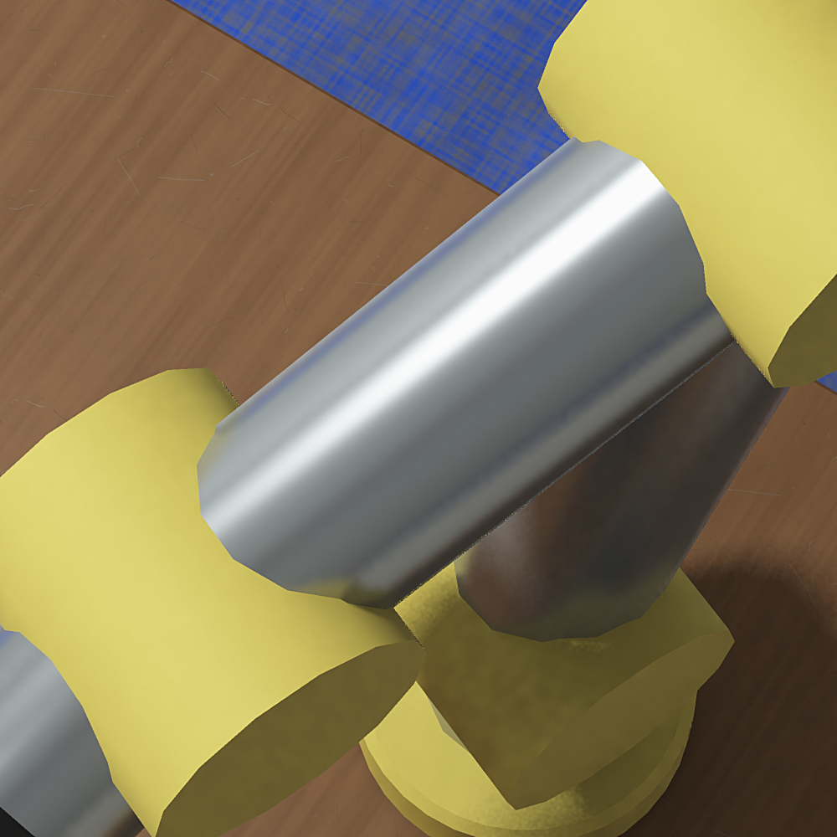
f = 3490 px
1. Given 2.3m, is the spot at pixel column 629, row 513 nearer the camera than that? True or false?
True.
2. Given 2.5m, is the spot at pixel column 511, row 769 nearer the camera than that? True or false?
True.
3. Given 0.73m, is the spot at pixel column 357, row 151 nearer the camera than that? True or false?
False.
4. Given 1.5m, is the spot at pixel column 681, row 44 nearer the camera than that? True or false?
True.
5. Given 0.6m, is the spot at pixel column 431, row 243 nearer the camera than that? True or false?
False.
